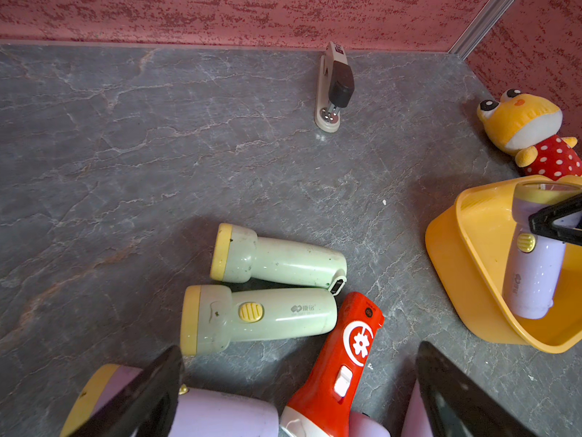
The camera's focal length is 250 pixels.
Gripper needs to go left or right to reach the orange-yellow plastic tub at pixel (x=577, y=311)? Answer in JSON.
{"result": "right"}
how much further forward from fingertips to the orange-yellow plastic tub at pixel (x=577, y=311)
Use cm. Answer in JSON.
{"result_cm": 13.3}
